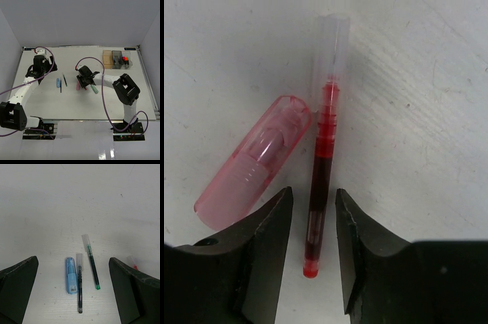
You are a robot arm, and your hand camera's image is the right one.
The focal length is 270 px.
How far away does the pink stick at column 254, row 162 sit from the point where this was shot?
1. 5.3 in 2. 2.9 in
1
How far does the camera sit from the red pen at column 321, row 169?
1. 5.5 in 2. 2.6 in
1
I want to know how far the pink stick at column 254, row 162 is from the red pen at column 321, row 169.
1. 0.6 in 2. 0.3 in 3. 1.4 in 4. 3.0 in
3
What's the camera's distance to pixel column 364, row 183?
1. 3.6 in 2. 1.4 in 3. 2.2 in 4. 5.8 in
4
How distant is pixel column 298, row 187 from pixel column 184, row 207?
1. 8.8 in 2. 1.5 in 3. 4.9 in 4. 2.8 in
4
Estimate depth: pixel column 191, row 199.
1. 11.2 in 2. 6.0 in
2
Figure out whether pixel column 353, row 53 or pixel column 184, row 207 is nearer the camera.
1. pixel column 353, row 53 2. pixel column 184, row 207
1
How far into the scene is pixel column 382, row 68, counting from the camera?
1. 10.3 in 2. 20.8 in 3. 2.5 in 4. 5.1 in
4
